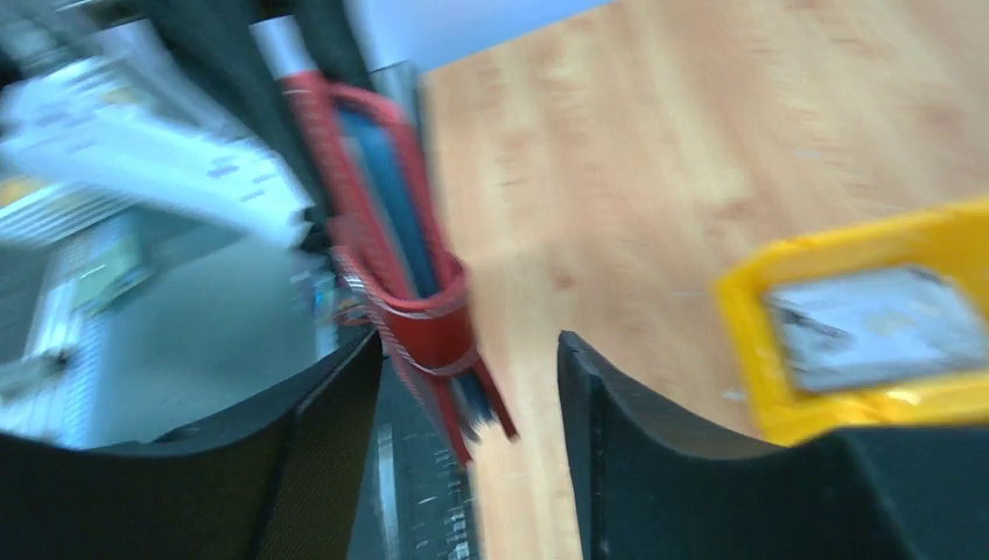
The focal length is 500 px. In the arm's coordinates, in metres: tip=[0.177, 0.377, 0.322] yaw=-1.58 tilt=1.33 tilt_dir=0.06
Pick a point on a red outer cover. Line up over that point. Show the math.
Red outer cover: pixel (423, 326)
Going straight down, the gripper lands at: (469, 342)
Gap right in the image ≈ -0.003 m
Gap up in the image ≈ -0.004 m
Image right, in the arm's axes = (cos(yaw), sin(yaw)) = (cos(-1.58), sin(-1.58)) = (-0.009, -1.000)
Image up, in the arm's axes = (-sin(yaw), cos(yaw)) = (1.000, -0.009)
Move = gap right × image right + gap up × image up = -0.003 × (-0.009, -1.000) + (-0.004) × (1.000, -0.009) = (-0.004, 0.003) m
Goal = tip + move = (0.177, 0.377) + (-0.004, 0.003) = (0.173, 0.380) m
Length of the move = √((-0.004)² + 0.003²) = 0.005 m
Lined up already (within 0.02 m)? 0.005 < 0.02, so yes
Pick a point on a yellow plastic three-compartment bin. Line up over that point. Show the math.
Yellow plastic three-compartment bin: pixel (935, 238)
Going straight down, the gripper lands at: (469, 342)
Gap right in the image ≈ 0.260 m
Gap up in the image ≈ 0.129 m
Image right, in the arm's axes = (cos(yaw), sin(yaw)) = (cos(-1.58), sin(-1.58)) = (-0.009, -1.000)
Image up, in the arm's axes = (-sin(yaw), cos(yaw)) = (1.000, -0.009)
Move = gap right × image right + gap up × image up = 0.260 × (-0.009, -1.000) + 0.129 × (1.000, -0.009) = (0.127, -0.261) m
Goal = tip + move = (0.177, 0.377) + (0.127, -0.261) = (0.304, 0.116) m
Length of the move = √(0.127² + (-0.261)²) = 0.290 m
Lined up already (within 0.02 m)? 0.290 ≥ 0.02, so no
